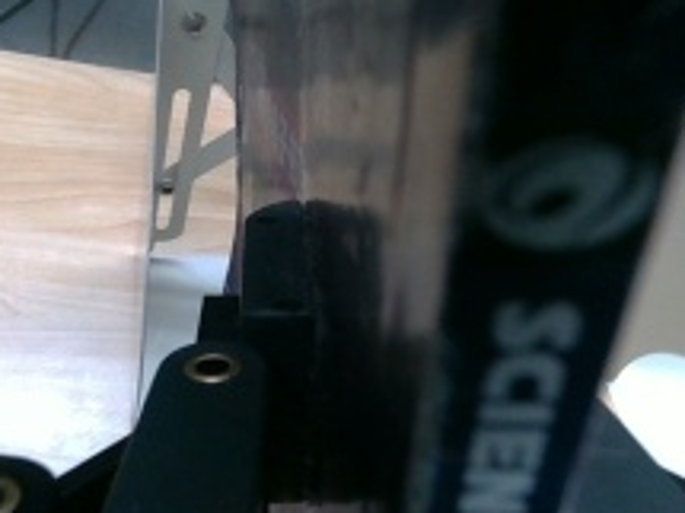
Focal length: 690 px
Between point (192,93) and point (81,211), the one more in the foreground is point (192,93).
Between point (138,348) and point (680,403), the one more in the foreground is point (138,348).
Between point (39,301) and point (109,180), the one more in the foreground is point (39,301).
